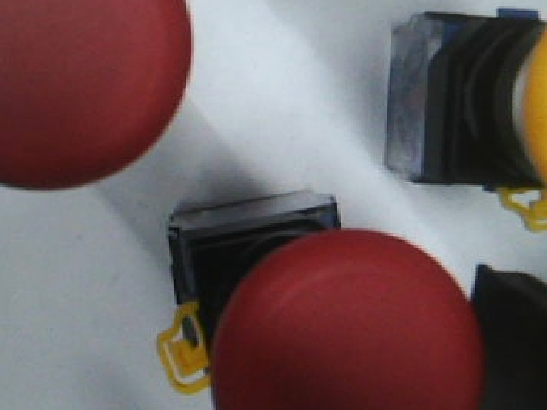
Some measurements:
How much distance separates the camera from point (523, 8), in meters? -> 0.184 m
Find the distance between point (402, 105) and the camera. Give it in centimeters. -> 17.0 cm
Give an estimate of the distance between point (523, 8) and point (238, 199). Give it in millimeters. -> 82 mm
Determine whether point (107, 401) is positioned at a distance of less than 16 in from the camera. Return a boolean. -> true
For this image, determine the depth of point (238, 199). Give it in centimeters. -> 17.7 cm
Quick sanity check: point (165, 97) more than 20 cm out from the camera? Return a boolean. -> false
